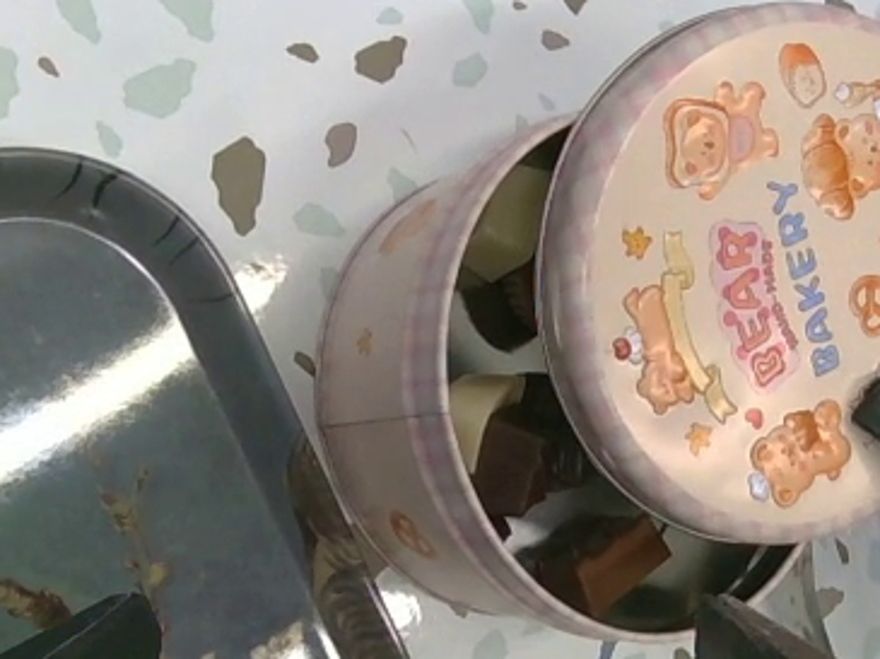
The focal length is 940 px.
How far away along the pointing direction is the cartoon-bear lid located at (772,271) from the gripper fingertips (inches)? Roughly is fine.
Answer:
4 in from the fingertips.
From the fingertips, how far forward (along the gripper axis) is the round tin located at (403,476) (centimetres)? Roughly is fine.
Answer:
6 cm along the approach axis.
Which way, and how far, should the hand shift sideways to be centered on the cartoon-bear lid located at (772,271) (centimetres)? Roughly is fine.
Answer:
Just about 8 cm to the right.
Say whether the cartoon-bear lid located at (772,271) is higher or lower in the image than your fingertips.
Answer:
In the image, the cartoon-bear lid located at (772,271) appears higher than the fingertips.
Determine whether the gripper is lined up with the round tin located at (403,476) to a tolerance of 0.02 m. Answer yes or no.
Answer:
No.
